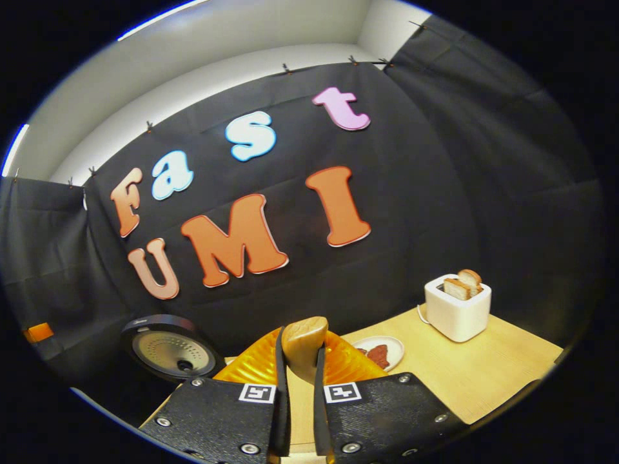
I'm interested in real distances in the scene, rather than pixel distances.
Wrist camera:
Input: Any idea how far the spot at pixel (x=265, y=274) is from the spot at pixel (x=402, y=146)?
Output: Approximately 79.4 cm
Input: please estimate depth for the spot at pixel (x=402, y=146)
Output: Approximately 71.6 cm
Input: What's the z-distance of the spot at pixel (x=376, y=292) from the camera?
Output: Approximately 73.2 cm
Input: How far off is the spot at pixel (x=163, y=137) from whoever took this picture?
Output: Approximately 70.0 cm
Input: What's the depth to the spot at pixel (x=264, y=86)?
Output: Approximately 71.3 cm
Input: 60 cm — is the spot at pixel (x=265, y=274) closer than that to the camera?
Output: No
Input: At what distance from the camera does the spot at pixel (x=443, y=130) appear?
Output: Approximately 66.1 cm
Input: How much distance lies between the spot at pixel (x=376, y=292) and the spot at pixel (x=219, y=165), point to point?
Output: Approximately 83.2 cm
